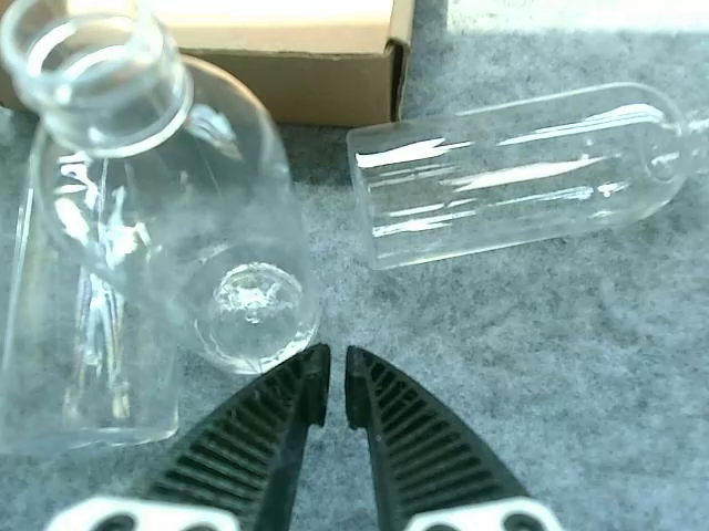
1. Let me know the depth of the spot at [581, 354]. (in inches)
6.0 in
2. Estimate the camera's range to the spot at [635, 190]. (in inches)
6.6 in
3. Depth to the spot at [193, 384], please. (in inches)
6.1 in
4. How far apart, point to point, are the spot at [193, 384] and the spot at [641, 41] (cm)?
20.0 cm
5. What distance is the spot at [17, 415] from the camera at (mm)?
154 mm
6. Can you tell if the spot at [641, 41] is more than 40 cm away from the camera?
no
